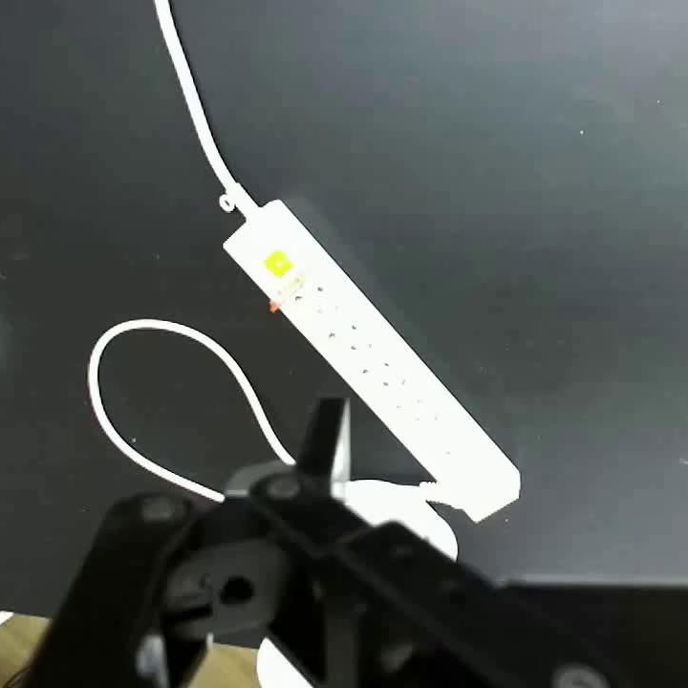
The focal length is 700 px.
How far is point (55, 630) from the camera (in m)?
0.083
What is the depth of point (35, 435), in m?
0.712
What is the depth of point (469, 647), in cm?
7.4
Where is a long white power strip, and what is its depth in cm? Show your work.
Position in the image: (274, 249)
Edges: (247, 219), (503, 507)
Span in the image = √((503 − 247)² + (507 − 219)²) = 385 px
True span ≈ 32.4 cm
Depth = focal length × true span ÷ span in the image = 700 × 32.4 ÷ 385 = 58.9 cm
